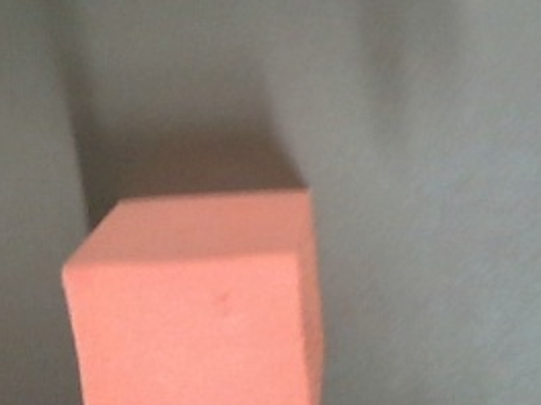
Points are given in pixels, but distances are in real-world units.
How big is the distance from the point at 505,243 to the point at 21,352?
16.8 centimetres

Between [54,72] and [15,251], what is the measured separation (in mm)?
62

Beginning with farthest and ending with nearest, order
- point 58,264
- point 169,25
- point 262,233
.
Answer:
1. point 58,264
2. point 169,25
3. point 262,233

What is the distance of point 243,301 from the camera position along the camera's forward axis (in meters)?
0.206

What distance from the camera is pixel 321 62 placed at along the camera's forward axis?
243mm

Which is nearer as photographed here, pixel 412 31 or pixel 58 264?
pixel 412 31

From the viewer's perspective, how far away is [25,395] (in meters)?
0.291

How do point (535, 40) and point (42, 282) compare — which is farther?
point (42, 282)

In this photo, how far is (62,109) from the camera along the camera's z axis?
0.845 ft

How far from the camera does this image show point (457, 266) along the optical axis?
25.8 centimetres

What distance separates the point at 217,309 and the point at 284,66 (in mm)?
81

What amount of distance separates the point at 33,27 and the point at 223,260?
10.2cm

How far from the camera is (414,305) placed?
0.264 metres

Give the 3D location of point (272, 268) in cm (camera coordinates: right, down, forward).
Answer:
(0.1, 1.6, 20.3)

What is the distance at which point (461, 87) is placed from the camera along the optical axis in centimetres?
24.1

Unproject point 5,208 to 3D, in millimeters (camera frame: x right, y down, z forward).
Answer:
(-85, 2, 270)

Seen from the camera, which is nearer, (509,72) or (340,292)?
(509,72)

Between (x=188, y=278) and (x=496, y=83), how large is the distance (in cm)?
11.1

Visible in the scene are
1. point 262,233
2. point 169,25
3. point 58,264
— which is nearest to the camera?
point 262,233

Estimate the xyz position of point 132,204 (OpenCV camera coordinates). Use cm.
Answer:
(-4.2, 0.0, 25.5)

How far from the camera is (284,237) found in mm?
219

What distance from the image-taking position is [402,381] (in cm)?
27.3

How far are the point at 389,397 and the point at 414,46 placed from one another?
0.397ft
